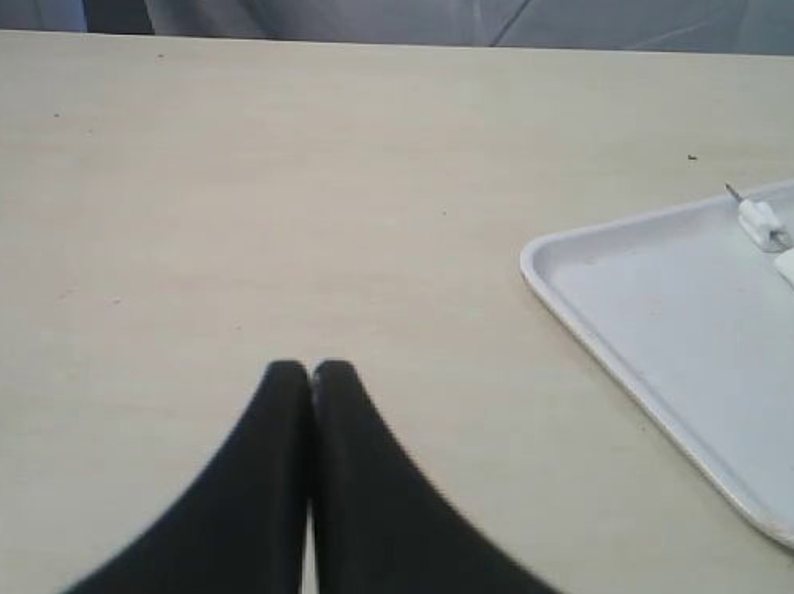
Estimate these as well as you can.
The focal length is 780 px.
Query: In this wrist-cam shot, is the flat white rectangular plastic tray at column 687, row 338 on the left or the right side of the fingers?
Result: Right
Query: if the hand moves 20 inches straight ahead, does it still fall short of the flat white rectangular plastic tray at column 687, row 338
Result: No
